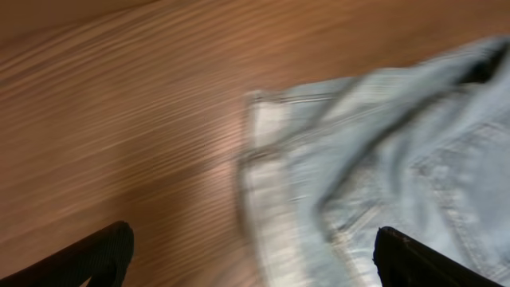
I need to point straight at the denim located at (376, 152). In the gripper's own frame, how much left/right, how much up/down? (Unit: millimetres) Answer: You'd move 132 millimetres right and 60 millimetres down.
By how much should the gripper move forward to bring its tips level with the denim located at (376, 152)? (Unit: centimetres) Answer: About 17.9 centimetres, forward only.
